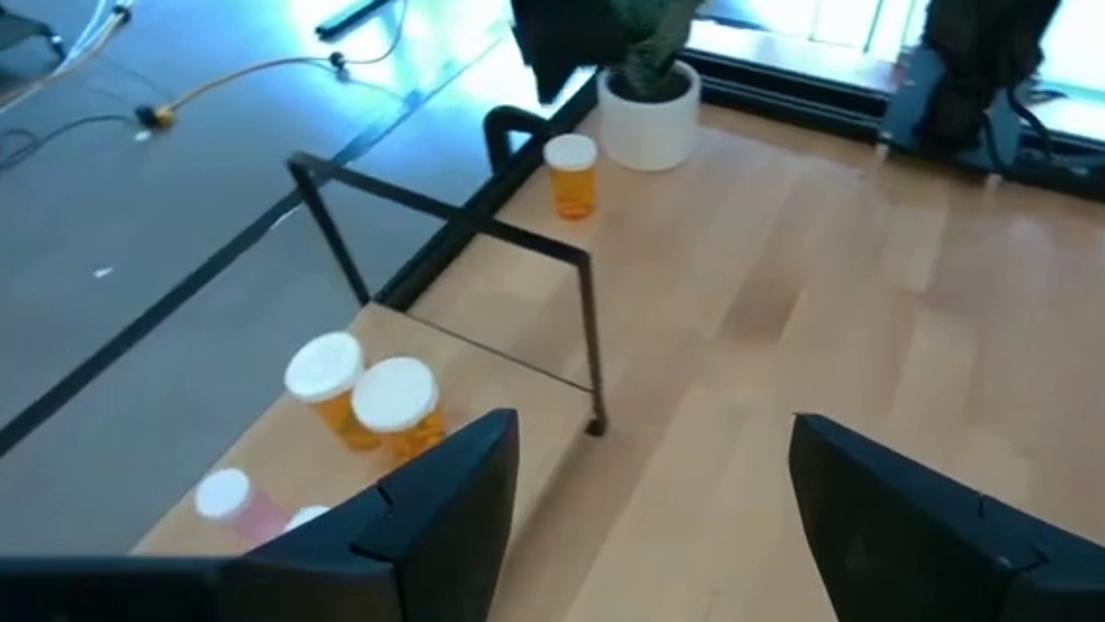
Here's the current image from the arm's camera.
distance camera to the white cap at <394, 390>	35 centimeters
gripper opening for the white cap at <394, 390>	5 centimeters
